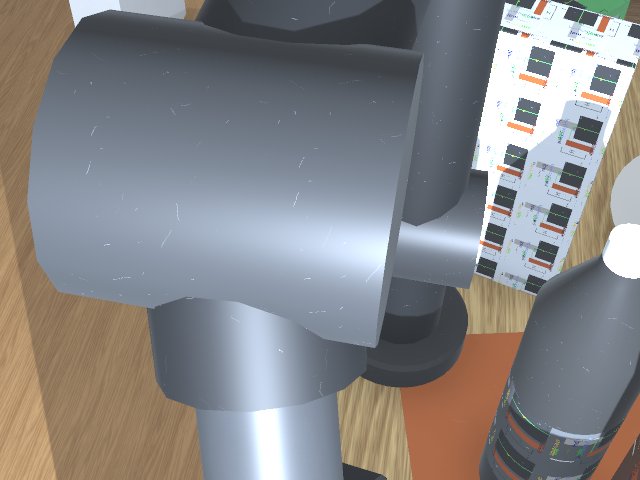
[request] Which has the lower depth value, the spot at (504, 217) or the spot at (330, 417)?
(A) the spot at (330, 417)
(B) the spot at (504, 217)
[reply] (A)
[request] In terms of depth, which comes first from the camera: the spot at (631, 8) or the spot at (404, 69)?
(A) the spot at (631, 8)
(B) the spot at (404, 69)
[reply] (B)
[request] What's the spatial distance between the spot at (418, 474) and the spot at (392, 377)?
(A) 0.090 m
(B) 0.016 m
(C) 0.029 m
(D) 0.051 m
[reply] (A)
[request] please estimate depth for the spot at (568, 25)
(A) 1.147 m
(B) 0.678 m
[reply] (B)
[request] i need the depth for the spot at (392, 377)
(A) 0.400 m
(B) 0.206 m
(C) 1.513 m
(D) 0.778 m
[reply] (D)
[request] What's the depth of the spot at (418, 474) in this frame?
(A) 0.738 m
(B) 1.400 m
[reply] (A)
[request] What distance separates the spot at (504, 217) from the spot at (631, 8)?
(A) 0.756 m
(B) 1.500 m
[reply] (B)
